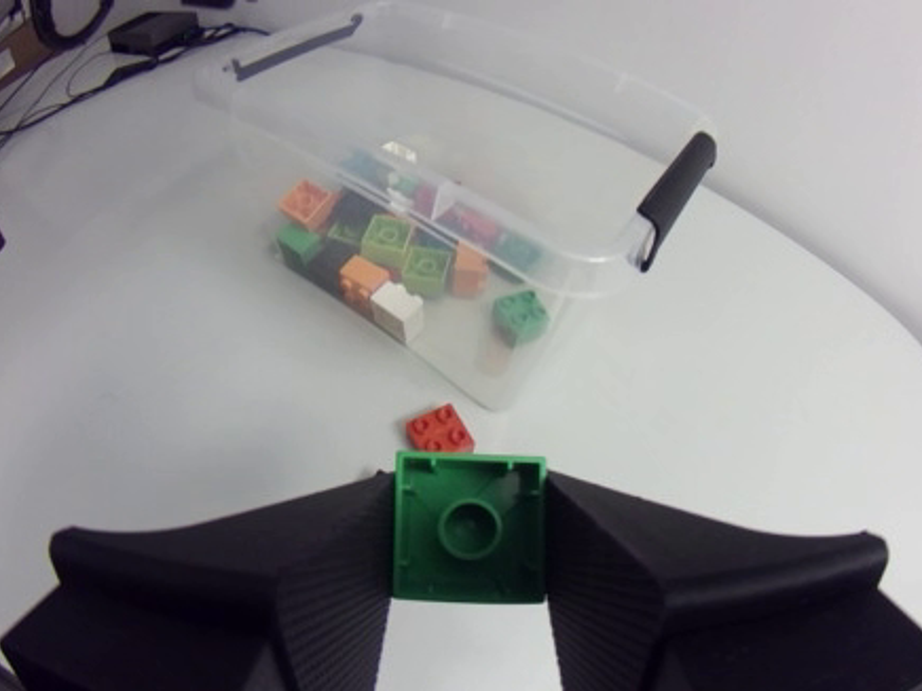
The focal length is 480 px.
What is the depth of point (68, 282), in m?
0.340
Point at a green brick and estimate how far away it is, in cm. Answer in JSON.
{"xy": [468, 527], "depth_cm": 9.2}
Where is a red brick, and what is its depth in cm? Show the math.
Position in the image: (438, 430)
Endpoints: (402, 427), (466, 427)
Apparent size = 466 − 402 = 64 px
Real size ≈ 3.9 cm
Depth = focal length × real size ÷ apparent size = 480 × 3.9 ÷ 64 = 29.2 cm
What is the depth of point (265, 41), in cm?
25.4
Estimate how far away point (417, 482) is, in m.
0.096
